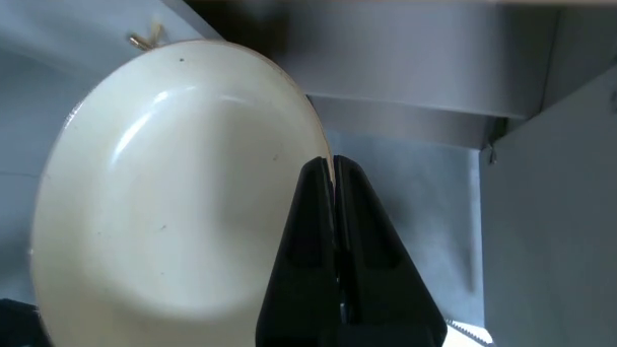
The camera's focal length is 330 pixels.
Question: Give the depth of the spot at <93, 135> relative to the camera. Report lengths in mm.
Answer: 181 millimeters.

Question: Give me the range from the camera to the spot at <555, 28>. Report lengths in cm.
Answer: 46.5 centimeters.

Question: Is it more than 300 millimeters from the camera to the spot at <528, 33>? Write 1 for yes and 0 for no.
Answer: 1

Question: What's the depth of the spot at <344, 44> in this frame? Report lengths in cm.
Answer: 56.9 centimeters.

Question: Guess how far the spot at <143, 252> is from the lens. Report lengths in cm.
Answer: 18.1 centimeters.

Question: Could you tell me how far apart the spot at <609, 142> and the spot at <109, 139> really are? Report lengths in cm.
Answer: 36.6 centimeters.

